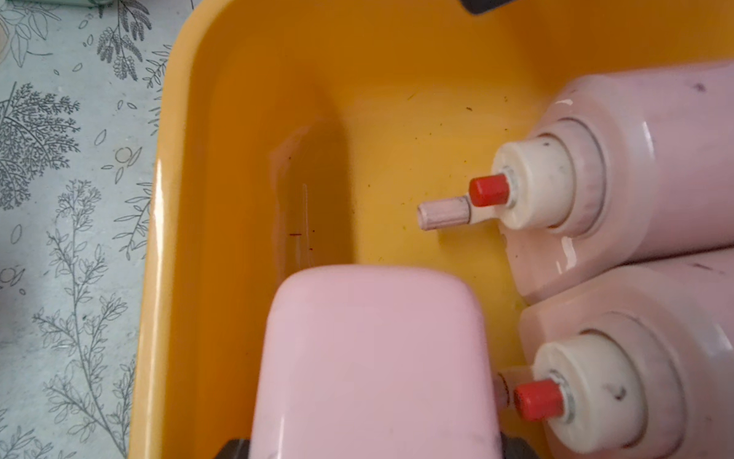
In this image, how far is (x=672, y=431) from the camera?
94mm

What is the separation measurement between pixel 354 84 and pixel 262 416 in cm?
14.2

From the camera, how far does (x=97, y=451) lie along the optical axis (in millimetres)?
152

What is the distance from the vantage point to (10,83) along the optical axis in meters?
0.20

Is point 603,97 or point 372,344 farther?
point 603,97

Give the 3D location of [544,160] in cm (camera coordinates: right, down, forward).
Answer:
(5.0, -1.8, 11.7)

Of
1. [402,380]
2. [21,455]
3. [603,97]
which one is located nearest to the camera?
[402,380]

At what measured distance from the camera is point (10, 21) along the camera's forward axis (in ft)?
0.68

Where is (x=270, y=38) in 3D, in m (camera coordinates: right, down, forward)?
(-0.035, -0.065, 0.151)

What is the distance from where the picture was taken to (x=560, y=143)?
0.12 metres

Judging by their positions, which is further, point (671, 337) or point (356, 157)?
point (356, 157)

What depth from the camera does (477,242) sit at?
188 mm

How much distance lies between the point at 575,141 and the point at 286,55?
107 mm

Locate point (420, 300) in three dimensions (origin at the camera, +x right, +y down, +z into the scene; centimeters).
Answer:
(1.2, 1.5, 9.2)

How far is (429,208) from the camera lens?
165 mm

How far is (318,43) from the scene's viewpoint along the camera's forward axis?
162 mm

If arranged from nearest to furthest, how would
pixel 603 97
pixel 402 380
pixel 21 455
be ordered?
pixel 402 380, pixel 603 97, pixel 21 455

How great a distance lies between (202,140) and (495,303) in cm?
13.1

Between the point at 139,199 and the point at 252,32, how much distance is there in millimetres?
89

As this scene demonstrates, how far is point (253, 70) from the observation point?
15.5 cm

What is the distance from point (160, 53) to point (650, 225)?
22.0cm

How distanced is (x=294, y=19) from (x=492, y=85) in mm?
100

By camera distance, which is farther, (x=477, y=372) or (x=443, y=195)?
(x=443, y=195)
